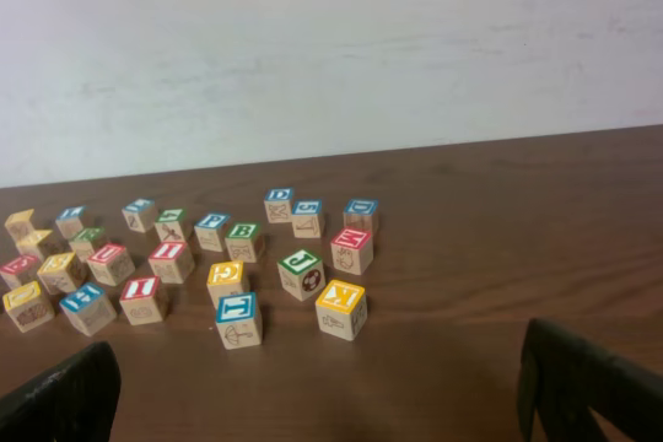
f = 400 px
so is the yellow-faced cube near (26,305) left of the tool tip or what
Yes
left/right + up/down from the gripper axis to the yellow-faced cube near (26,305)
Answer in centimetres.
Left: 25.9 centimetres, then down: 15.0 centimetres
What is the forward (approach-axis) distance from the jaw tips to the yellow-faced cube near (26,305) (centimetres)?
22.2 centimetres
